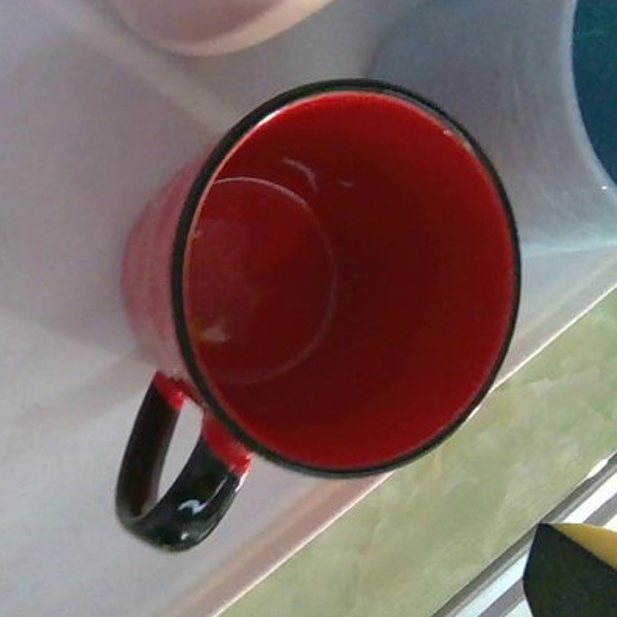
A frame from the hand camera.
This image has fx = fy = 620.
If you cropped rows off the top of the photo one at a time, which of the red cup at 324,271 or the white cup at 192,0 would disappear first? the white cup
A crop window is centered on the white cup at 192,0. To re-center it on the red cup at 324,271, which way should it slide, right or left? right
A lid slides in horizontally and hides the red cup at 324,271 only after hiding the white cup at 192,0. From which side of the image does it enter: left or right? left
If an ultrasonic sensor beside the lens pinged both, which echo would return first: the red cup at 324,271 or the white cup at 192,0? the white cup
